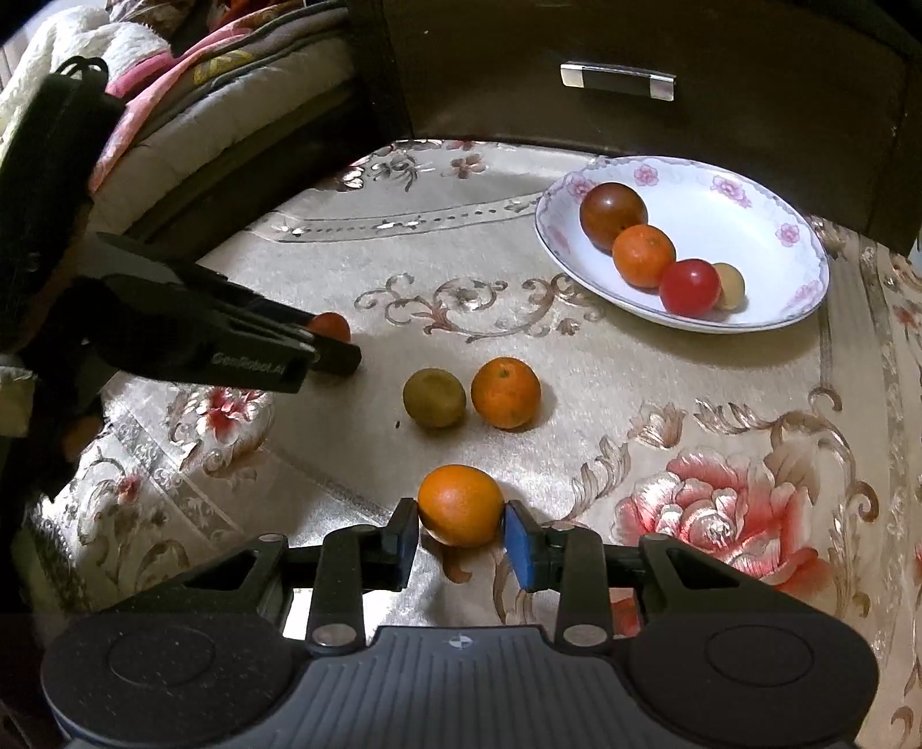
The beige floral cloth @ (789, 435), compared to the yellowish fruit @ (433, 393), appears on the right side in the image.
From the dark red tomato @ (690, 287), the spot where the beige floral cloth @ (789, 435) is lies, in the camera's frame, 0.044 meters to the right, 0.069 meters down and 0.019 meters back.
